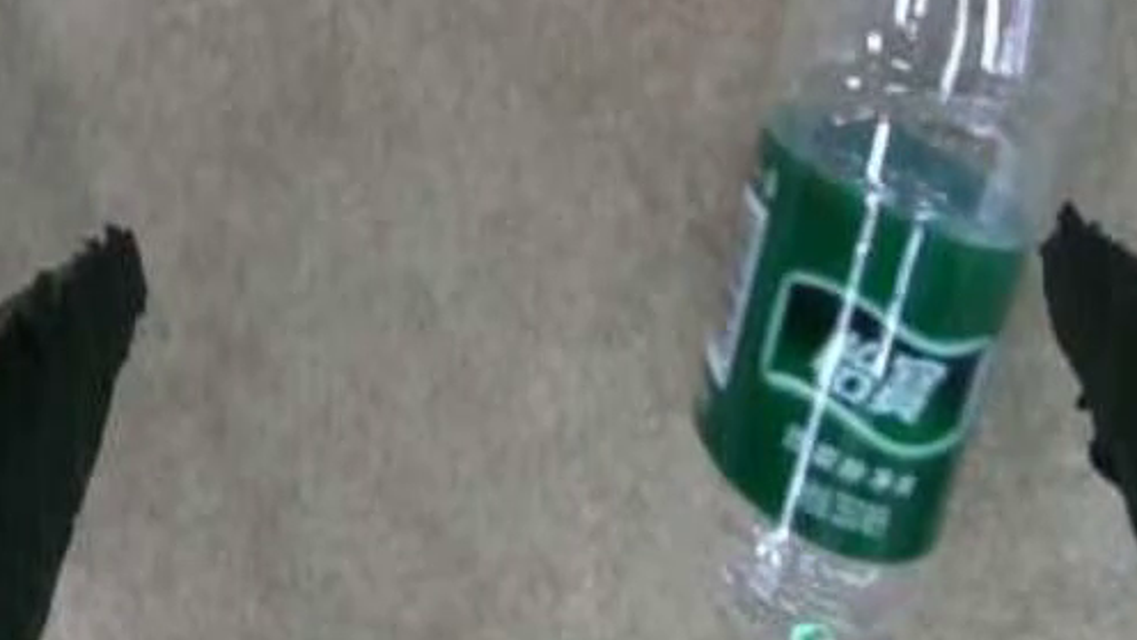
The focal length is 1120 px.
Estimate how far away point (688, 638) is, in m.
0.34
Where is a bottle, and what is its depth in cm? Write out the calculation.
Location: (911, 136)
Endpoints: (791, 33), (1084, 109)
Apparent size = √((1084 - 791)² + (109 - 33)²) = 303 px
Real size ≈ 6.2 cm
Depth = focal length · real size / apparent size = 1120 · 6.2 / 303 = 22.9 cm
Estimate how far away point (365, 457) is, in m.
0.36
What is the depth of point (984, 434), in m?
0.28
